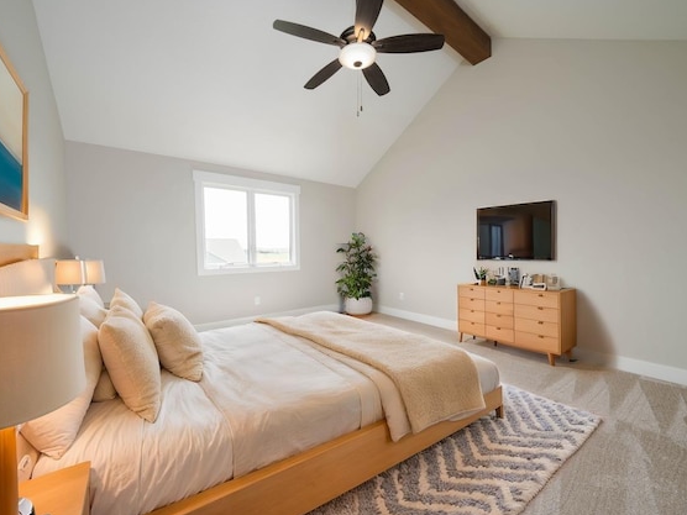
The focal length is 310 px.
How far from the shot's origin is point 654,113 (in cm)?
268

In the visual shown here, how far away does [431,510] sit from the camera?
1.38 meters

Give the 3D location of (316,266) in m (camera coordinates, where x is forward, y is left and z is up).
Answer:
(5.40, 0.47, -0.15)

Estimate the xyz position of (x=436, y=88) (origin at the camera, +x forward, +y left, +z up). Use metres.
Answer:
(4.36, -1.30, 2.36)

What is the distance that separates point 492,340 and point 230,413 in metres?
3.33

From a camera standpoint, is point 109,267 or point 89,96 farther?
point 109,267

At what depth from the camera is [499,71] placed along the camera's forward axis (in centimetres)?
369

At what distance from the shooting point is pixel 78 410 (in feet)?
3.65

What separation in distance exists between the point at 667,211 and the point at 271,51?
3.93m

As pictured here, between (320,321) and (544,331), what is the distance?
7.27ft

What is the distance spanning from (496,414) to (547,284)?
1835mm

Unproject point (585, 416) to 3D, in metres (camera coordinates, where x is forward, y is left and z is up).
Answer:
(2.10, -1.63, -1.08)

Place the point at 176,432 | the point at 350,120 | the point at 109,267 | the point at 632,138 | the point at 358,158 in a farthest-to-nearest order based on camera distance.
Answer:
the point at 358,158, the point at 350,120, the point at 109,267, the point at 632,138, the point at 176,432

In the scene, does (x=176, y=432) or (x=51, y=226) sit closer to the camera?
(x=176, y=432)

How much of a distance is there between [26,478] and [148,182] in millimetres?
3648

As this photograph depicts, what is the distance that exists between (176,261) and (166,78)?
212 cm

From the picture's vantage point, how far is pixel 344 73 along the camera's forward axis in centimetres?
370

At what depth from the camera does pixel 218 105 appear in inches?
140

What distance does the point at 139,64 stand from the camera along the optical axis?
116 inches

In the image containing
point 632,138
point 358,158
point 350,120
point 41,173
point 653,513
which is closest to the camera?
point 653,513

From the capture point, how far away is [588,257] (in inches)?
122

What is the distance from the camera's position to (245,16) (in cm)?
286

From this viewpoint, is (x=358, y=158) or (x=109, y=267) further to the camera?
(x=358, y=158)
